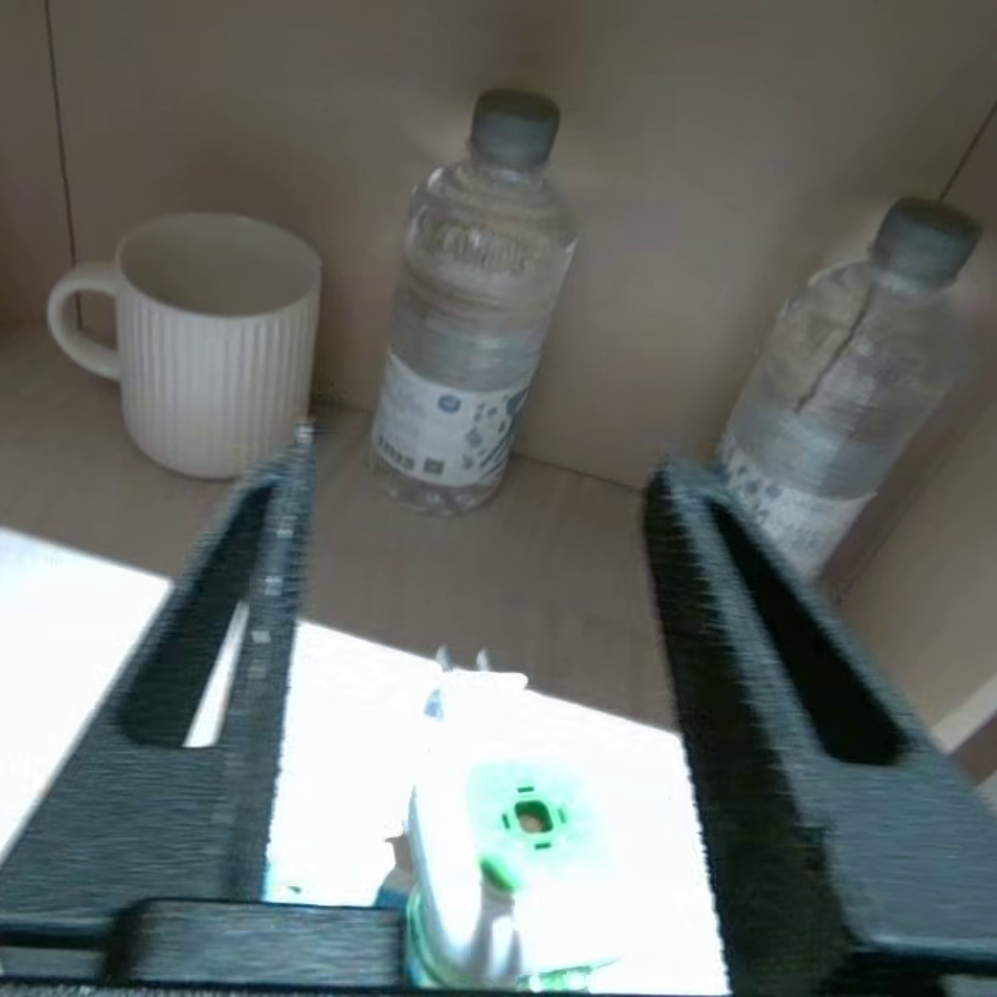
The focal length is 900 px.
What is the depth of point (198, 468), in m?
0.425
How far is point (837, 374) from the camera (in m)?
0.309
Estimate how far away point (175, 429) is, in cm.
41.3
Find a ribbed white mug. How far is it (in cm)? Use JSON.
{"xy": [207, 338], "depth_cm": 37.9}
